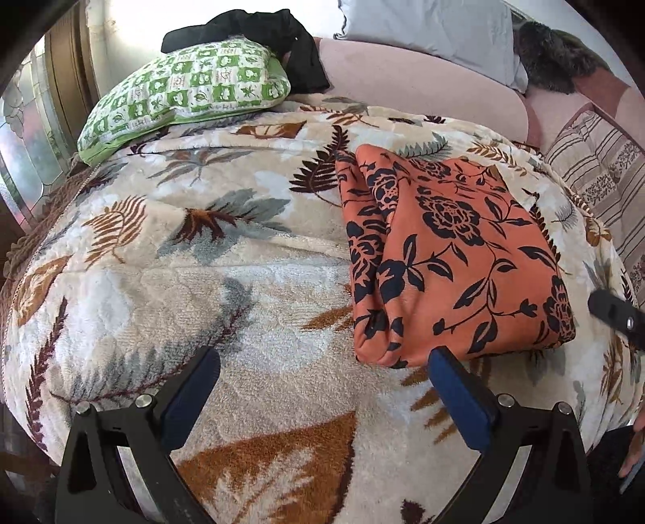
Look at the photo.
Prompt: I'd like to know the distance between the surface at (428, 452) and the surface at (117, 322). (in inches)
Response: ~10.9 inches

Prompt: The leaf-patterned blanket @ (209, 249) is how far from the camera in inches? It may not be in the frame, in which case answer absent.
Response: ~9.0 inches

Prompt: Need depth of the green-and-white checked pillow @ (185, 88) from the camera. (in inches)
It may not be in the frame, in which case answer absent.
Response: ~12.5 inches

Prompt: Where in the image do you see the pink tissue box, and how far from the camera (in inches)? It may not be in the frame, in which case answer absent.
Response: absent

